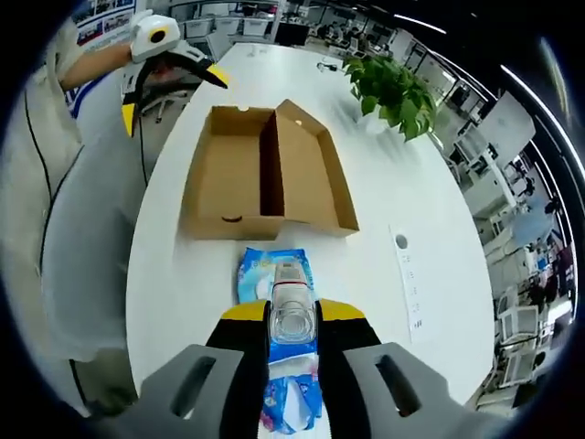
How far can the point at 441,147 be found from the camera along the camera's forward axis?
2769 mm

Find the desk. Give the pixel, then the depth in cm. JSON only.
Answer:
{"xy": [393, 192], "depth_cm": 50.3}

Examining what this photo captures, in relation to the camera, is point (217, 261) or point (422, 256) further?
point (422, 256)

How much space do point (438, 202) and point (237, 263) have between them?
0.68m

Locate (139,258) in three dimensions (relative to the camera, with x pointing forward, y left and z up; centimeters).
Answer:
(26.7, 28.6, -7.8)

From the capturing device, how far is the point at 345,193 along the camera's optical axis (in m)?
0.40

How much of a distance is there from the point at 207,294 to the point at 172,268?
0.261ft

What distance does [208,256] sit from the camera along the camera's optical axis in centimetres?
30.8

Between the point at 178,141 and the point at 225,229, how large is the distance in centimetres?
31.7

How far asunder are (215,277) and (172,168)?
26.9 centimetres

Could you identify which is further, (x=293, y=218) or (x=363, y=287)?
(x=363, y=287)

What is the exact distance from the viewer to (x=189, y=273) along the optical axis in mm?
285

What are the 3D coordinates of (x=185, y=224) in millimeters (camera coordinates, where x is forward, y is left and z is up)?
(322, 204, -15)

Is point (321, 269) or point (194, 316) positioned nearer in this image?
point (194, 316)

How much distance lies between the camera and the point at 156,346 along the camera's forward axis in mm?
206

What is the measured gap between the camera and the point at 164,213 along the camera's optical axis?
320 millimetres

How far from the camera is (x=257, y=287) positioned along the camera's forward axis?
26.5 cm

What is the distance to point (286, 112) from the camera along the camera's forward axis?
42.0cm
